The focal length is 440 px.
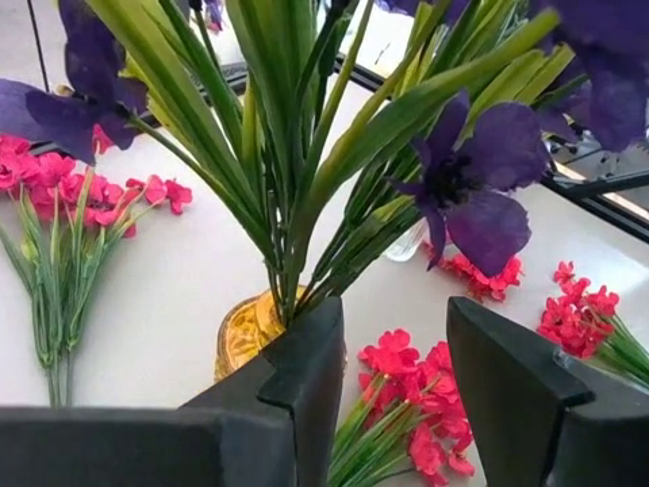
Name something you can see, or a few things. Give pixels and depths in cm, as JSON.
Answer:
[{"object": "purple flowers", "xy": [467, 191], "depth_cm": 8.3}]

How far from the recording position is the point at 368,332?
0.37 m

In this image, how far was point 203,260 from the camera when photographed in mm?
370

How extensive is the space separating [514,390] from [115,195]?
36.8 cm

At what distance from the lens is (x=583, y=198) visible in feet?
2.33

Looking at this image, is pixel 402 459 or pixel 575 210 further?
pixel 575 210

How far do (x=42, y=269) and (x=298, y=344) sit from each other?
11.39 inches

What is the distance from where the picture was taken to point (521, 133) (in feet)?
0.25

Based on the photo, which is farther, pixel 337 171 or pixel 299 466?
pixel 337 171

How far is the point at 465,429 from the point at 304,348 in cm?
27.5

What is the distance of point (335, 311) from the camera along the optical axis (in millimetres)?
94

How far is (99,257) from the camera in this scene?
1.075 feet

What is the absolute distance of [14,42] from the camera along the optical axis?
2189mm

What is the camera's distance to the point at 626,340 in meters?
0.43

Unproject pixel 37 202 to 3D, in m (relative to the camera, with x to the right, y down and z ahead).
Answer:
(-0.210, -0.030, 0.334)

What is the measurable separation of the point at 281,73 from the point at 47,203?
0.31 metres

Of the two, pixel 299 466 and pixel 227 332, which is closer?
pixel 299 466

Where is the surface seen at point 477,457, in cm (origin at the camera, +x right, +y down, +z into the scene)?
(11.2, 15.7, 31.0)
